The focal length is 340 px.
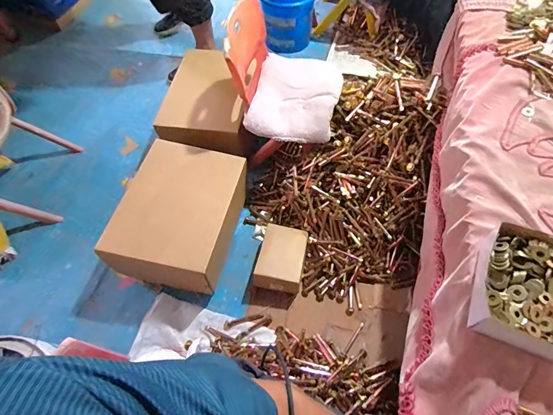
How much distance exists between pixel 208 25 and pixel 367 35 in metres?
0.791

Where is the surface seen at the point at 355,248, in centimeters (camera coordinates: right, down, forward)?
(24.7, 12.7, 102.9)

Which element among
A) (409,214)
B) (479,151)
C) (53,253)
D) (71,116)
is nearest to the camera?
(479,151)

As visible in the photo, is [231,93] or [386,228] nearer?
[386,228]

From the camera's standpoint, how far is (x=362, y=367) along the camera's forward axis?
894mm

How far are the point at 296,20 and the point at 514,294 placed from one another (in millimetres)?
1445

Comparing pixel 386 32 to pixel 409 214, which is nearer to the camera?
pixel 409 214

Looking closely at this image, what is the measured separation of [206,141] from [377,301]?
2.484 feet

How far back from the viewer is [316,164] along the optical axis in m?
1.061

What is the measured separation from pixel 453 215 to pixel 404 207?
1.103 feet

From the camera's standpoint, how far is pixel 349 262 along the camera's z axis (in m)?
1.019

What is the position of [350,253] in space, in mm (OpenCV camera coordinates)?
(234, 142, 1029)

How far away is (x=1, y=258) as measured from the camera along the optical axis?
1057mm

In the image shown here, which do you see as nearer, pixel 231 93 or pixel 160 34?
pixel 231 93

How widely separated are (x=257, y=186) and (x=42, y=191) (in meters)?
0.777

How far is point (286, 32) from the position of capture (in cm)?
153.1

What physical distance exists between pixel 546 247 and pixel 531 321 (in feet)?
0.396

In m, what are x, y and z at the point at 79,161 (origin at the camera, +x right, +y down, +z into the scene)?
(-0.719, -0.171, 1.302)

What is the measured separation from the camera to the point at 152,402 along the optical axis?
22.6cm

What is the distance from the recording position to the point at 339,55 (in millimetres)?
1616

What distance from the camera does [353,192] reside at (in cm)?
102.7

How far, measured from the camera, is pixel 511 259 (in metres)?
0.501

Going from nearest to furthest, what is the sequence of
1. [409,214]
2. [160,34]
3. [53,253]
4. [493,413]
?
[493,413], [409,214], [53,253], [160,34]
